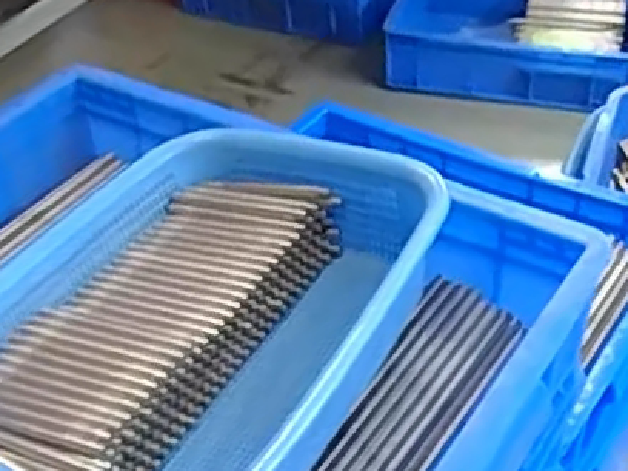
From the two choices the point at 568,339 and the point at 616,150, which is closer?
the point at 568,339

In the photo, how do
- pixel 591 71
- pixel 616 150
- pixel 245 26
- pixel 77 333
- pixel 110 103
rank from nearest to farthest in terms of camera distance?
pixel 77 333 → pixel 110 103 → pixel 616 150 → pixel 591 71 → pixel 245 26

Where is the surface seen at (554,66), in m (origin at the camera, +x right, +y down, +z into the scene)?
(0.375, -0.262, 1.522)

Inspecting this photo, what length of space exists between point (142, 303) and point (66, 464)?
12.5 cm

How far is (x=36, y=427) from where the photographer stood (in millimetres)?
463

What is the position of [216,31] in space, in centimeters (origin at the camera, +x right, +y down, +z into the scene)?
(-18.1, -37.5, 180.3)

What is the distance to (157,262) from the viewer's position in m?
0.58

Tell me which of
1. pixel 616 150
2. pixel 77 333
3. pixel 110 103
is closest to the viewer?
pixel 77 333

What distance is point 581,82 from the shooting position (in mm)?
1508

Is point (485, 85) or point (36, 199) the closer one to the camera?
point (36, 199)

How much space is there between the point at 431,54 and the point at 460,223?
106.0 centimetres

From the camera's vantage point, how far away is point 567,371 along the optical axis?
0.56 meters

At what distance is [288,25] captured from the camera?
5.999 ft

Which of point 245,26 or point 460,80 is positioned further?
point 245,26

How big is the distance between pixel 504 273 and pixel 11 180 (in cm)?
33.6

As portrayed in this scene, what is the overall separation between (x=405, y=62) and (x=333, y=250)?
3.343ft

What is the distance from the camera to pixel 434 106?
1.60 metres

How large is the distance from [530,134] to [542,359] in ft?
3.43

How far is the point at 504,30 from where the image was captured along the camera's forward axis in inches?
65.05

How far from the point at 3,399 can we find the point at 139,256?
13.0 cm

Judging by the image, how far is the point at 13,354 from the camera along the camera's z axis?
1.658 ft

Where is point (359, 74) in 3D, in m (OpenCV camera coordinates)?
(0.079, -0.280, 1.703)

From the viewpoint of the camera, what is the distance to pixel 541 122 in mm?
1542
